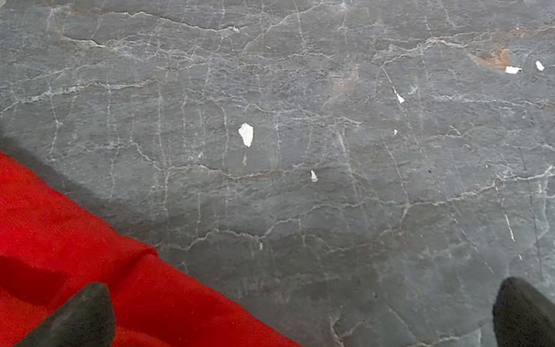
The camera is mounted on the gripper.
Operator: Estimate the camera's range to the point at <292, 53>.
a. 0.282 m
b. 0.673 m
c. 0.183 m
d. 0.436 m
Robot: c
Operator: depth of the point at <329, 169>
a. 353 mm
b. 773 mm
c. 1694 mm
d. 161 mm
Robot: d
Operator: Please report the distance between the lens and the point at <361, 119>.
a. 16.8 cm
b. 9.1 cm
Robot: a
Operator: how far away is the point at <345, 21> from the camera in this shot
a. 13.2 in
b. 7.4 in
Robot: b
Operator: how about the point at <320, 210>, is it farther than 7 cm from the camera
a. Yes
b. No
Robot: a
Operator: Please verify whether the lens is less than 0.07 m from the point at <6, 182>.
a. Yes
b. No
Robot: b
